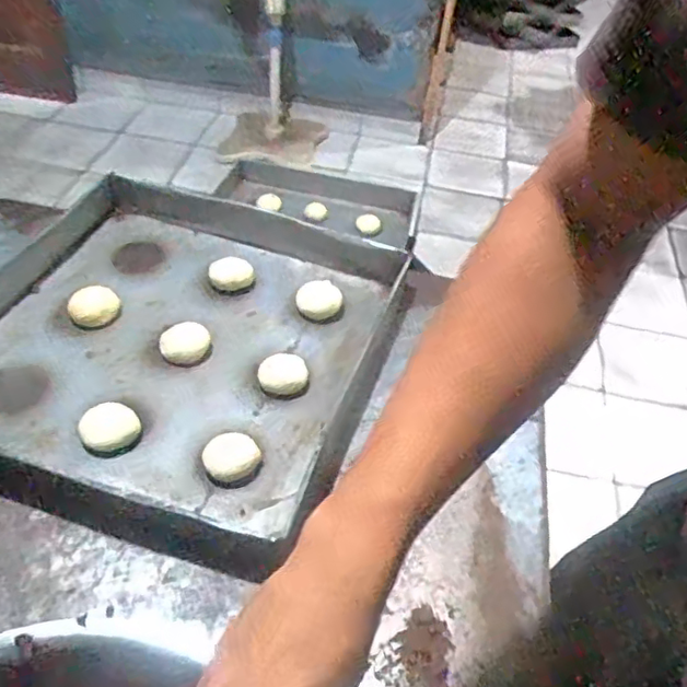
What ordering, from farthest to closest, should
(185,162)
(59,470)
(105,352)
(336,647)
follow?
(185,162)
(105,352)
(59,470)
(336,647)

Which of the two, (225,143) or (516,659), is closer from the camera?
(516,659)

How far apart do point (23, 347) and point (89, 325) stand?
7.7 centimetres

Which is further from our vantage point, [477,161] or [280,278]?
[477,161]

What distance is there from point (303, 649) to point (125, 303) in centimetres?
59.5

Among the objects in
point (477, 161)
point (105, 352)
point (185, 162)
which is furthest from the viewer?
point (477, 161)

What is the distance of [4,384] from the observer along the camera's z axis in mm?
742

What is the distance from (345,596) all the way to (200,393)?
452 mm

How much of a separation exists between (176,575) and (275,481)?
134 mm

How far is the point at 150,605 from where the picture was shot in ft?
1.923

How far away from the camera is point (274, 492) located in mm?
677

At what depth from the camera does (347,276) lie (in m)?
0.911

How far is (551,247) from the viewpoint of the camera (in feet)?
1.184

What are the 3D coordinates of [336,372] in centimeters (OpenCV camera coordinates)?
(-0.8, 3.4, 78.3)

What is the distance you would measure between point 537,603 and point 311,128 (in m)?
2.276

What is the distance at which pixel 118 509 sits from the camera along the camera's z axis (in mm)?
616

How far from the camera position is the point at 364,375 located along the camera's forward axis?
2.583 feet

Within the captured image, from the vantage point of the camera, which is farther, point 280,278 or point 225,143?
point 225,143

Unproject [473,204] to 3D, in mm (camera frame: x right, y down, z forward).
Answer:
(483, -519, 2477)

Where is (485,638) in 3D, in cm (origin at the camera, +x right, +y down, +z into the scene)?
(12.5, 26.0, 58.6)

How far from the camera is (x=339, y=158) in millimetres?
2625

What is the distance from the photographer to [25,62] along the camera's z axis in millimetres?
752

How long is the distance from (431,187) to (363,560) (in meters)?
2.225
